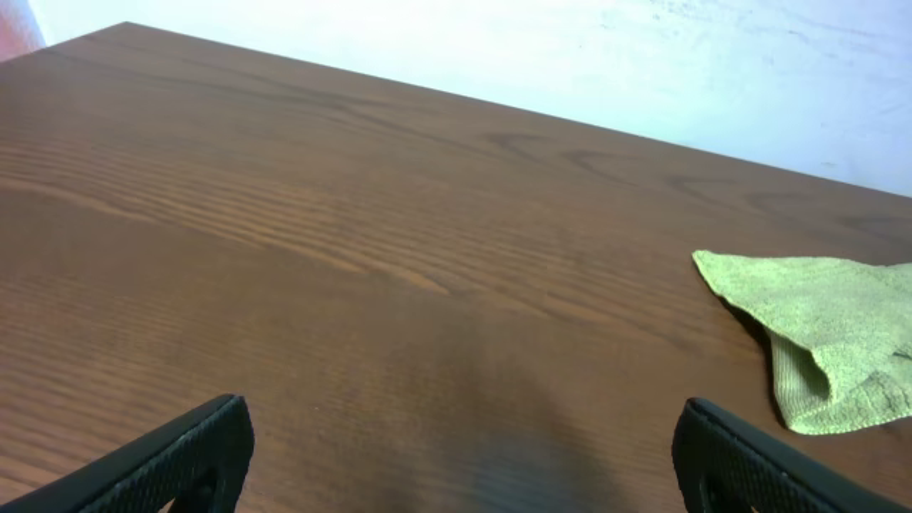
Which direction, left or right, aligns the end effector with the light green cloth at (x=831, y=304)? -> Right, judging by the image.
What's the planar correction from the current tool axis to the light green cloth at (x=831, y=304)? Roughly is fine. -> Go 31 cm to the right and 13 cm down.
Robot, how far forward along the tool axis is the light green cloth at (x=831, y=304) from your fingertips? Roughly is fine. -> Looks like 26 cm.
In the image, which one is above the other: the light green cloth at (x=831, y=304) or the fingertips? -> In the image, the light green cloth at (x=831, y=304) is above the fingertips.
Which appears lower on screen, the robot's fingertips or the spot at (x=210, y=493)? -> The spot at (x=210, y=493) is lower in the image.
